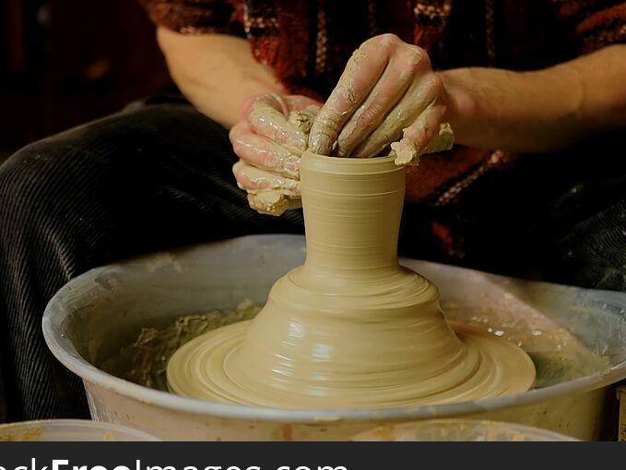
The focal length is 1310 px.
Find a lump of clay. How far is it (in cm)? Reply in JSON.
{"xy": [350, 316], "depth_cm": 104.8}
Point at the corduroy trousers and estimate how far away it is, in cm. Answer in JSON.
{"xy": [204, 200], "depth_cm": 133.2}
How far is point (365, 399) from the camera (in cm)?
102.5
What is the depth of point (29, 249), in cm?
117.8
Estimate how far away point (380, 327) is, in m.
1.051
